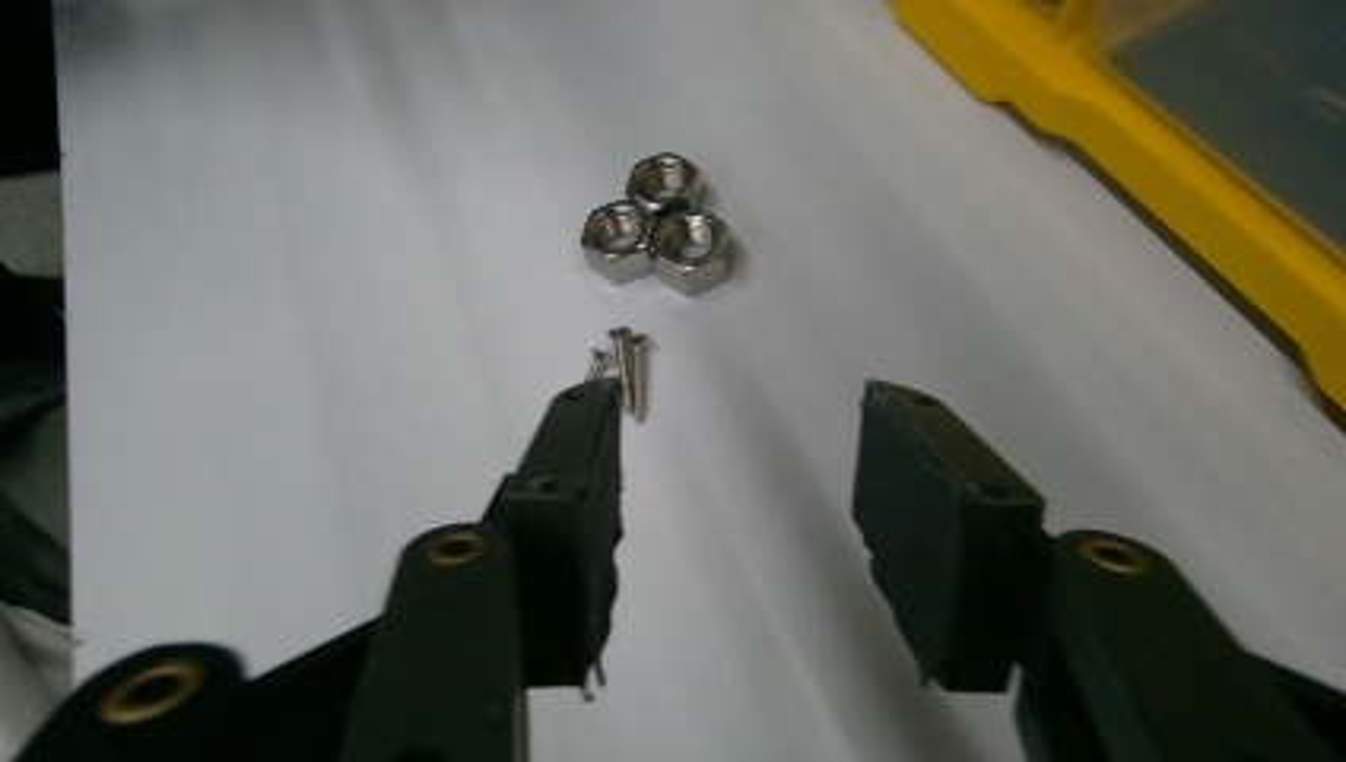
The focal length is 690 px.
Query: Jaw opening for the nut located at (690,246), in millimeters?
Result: 21
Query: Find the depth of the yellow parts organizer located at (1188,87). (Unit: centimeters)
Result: 16.3
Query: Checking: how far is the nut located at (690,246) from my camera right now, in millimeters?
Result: 202
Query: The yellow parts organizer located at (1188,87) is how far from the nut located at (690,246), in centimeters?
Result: 12.8
